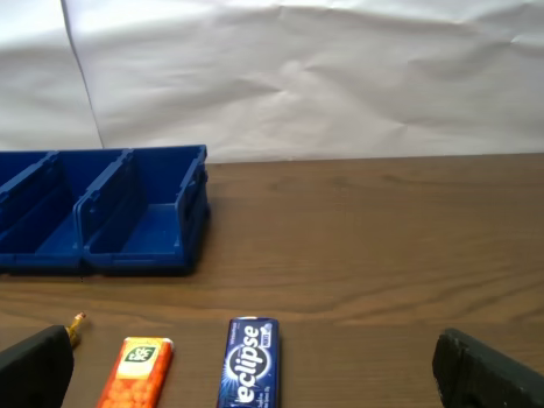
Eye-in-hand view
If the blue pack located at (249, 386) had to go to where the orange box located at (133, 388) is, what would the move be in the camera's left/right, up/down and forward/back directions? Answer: 8.0 cm to the left, 0.8 cm down and 1.3 cm forward.
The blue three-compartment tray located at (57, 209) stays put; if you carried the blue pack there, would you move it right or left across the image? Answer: Left.
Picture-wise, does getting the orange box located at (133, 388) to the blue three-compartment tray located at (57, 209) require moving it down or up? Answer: Up.
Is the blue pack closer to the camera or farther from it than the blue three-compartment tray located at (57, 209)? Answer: Closer.
